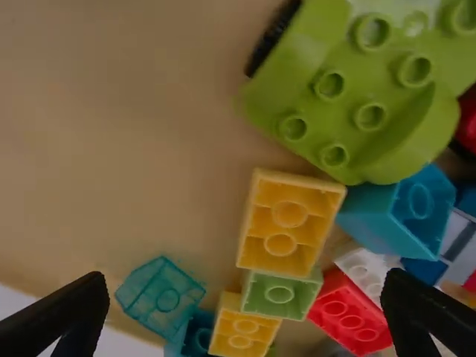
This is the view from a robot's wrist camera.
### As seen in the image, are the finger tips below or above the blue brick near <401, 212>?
Below.

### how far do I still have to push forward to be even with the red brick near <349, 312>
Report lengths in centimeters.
4.1 centimeters.

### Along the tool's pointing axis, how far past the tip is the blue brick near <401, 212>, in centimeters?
1.7 centimeters.

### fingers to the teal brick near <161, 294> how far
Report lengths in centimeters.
8.5 centimeters.

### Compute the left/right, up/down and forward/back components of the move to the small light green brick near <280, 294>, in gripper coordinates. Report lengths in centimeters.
1.7 centimeters to the right, 3.8 centimeters down, 3.2 centimeters forward.

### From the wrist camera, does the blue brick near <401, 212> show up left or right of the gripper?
Right.

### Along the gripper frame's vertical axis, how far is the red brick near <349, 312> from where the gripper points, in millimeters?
62 millimeters down.

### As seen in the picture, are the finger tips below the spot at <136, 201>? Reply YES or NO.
YES.

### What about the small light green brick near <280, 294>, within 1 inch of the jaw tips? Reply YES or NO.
NO.

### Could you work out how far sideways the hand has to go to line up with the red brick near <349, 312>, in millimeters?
58 millimeters to the right.

